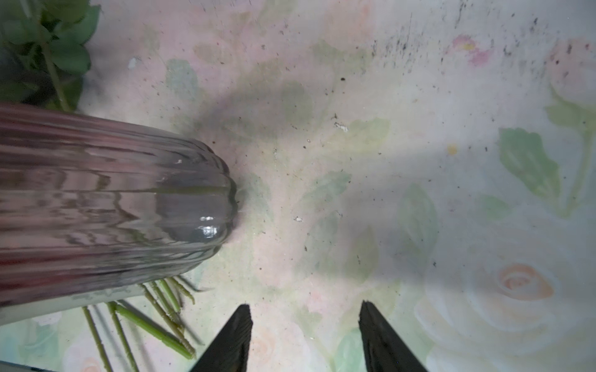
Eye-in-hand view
### left or right for the green stem at <104, 357>
[A] right
[B] left
[B]

### From what the wrist cam shows, up or down to be dead-on the green stem at <104, 357>?
[A] down
[B] up
[A]

### How far past the fingertips, in the pointing direction, is the green stem at <104, 357>?
[A] 256mm
[B] 117mm
[C] 53mm
[C]

